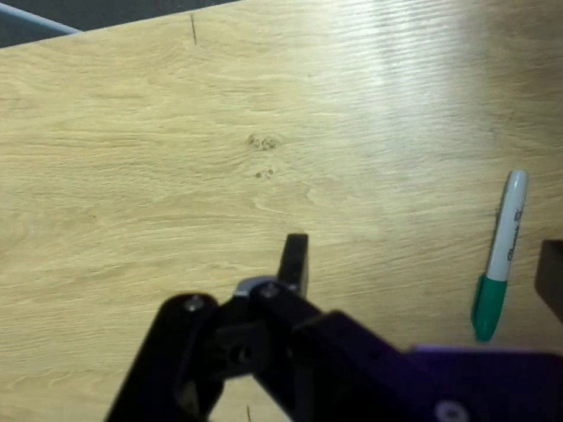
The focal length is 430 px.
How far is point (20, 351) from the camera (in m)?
0.42
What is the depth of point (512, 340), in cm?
35.0
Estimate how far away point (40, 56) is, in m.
0.38
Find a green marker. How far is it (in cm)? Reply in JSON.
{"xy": [502, 255], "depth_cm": 33.1}
